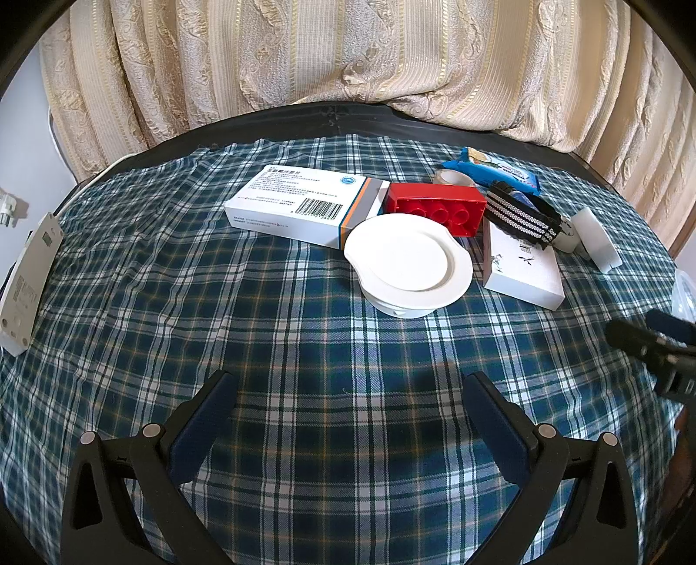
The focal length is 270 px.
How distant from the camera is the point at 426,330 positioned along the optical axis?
132 mm

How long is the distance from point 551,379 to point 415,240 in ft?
0.366

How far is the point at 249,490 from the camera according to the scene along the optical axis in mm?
83

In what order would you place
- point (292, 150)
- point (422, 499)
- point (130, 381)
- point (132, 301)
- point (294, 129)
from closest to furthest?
point (422, 499) < point (130, 381) < point (132, 301) < point (292, 150) < point (294, 129)

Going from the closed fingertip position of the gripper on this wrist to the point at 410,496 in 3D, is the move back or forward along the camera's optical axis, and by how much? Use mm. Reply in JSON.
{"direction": "back", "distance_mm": 47}

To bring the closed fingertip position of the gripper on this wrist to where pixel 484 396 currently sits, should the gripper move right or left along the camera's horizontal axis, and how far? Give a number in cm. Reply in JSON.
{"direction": "right", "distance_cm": 5.1}

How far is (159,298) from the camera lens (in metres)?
0.140

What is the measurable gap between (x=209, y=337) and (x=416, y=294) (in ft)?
0.349

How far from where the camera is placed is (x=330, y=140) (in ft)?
0.913

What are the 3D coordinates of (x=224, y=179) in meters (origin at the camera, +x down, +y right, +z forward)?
(-0.114, -0.123, 0.228)

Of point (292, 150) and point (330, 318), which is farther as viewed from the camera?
point (292, 150)

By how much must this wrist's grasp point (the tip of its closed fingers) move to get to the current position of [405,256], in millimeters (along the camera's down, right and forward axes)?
(-55, 30, 5)

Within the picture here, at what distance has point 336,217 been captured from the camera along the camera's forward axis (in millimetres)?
153

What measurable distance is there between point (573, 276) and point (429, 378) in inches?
6.09

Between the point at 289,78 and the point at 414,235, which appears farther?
the point at 289,78

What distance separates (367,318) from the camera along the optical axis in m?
0.135

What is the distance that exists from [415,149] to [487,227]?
0.520ft

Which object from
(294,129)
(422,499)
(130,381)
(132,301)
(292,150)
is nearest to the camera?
(422,499)

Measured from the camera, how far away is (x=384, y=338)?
12.9cm

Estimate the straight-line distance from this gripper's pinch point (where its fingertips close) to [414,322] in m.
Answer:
0.040

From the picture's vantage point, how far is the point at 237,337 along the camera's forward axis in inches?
5.01

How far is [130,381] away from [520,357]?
0.216m

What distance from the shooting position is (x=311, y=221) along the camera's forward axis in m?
0.152

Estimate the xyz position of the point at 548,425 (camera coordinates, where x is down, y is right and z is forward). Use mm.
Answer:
(42, 64, 60)

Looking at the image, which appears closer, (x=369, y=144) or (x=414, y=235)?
(x=414, y=235)

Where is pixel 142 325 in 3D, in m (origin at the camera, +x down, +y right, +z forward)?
(0.019, -0.126, 0.128)

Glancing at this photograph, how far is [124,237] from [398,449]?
0.270m
